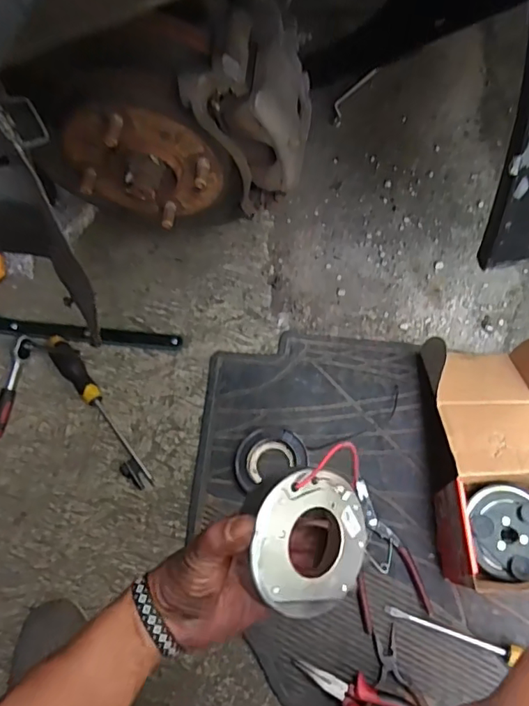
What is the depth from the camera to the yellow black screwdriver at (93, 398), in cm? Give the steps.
Edge pixels: (55, 336), (149, 483)
Physical size across the line of sight ≈ 24.1 cm
Size in pixels = sqrt((149 - 55)^2 + (483 - 336)^2) = 174 px
Focal length ≈ 530 px
Distance from the camera = focal length * physical size / size in pixels = 530 * 24.1 / 174 = 73.4 cm
